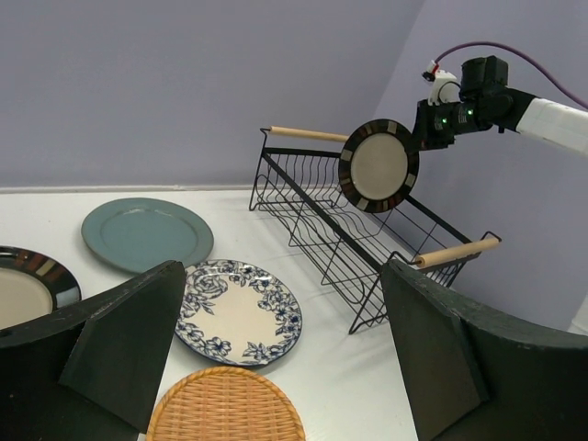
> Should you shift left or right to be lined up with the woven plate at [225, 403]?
left
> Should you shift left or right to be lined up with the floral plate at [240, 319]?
left
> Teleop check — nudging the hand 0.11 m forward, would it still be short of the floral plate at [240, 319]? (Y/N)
Y
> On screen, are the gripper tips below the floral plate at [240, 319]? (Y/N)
N
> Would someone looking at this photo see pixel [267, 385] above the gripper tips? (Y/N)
N
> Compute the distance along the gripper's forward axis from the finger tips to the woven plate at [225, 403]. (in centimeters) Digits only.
2.4
